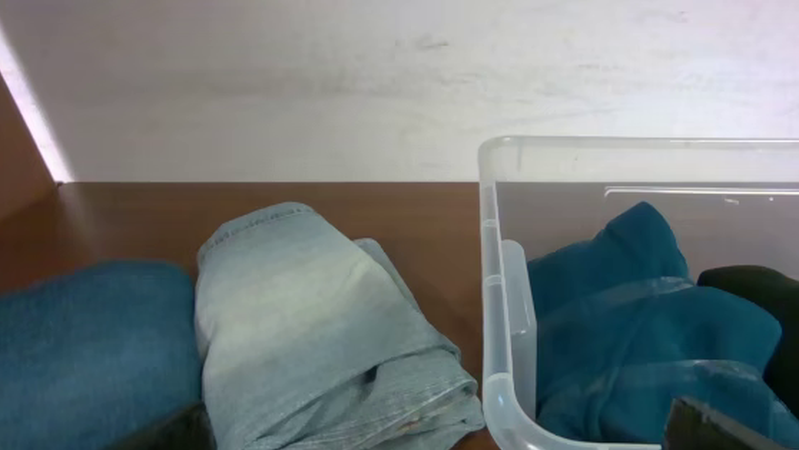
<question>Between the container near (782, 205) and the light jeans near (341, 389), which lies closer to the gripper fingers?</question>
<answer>Pretty sure it's the light jeans.</answer>
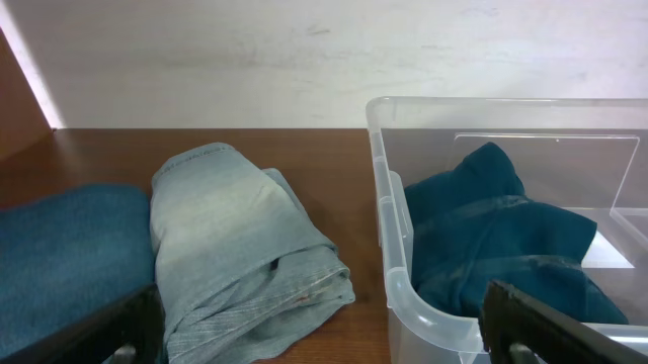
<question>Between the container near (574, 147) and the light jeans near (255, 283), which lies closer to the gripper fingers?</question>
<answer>Pretty sure it's the light jeans.</answer>
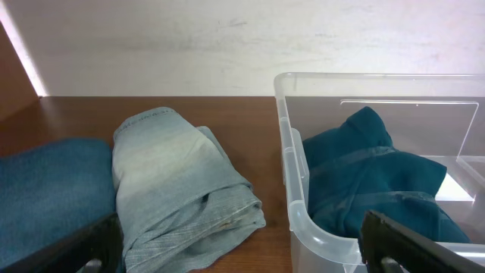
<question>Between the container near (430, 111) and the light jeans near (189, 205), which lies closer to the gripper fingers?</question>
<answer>Pretty sure it's the light jeans.</answer>
